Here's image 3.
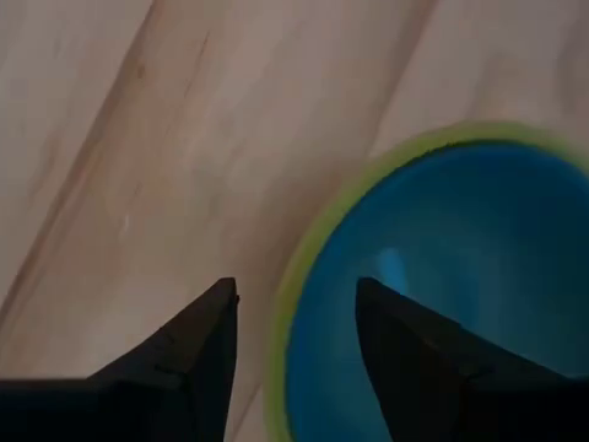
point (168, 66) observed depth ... 20cm
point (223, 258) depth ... 21cm
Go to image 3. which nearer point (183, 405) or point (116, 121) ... Point (183, 405)
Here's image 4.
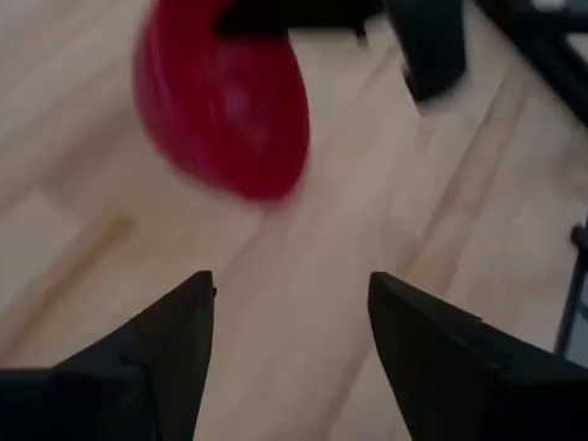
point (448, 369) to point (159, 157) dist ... 26cm
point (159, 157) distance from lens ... 29cm
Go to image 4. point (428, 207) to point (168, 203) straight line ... 26cm
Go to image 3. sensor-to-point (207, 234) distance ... 21cm
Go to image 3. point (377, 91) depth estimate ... 24cm
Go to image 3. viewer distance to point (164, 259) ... 20cm
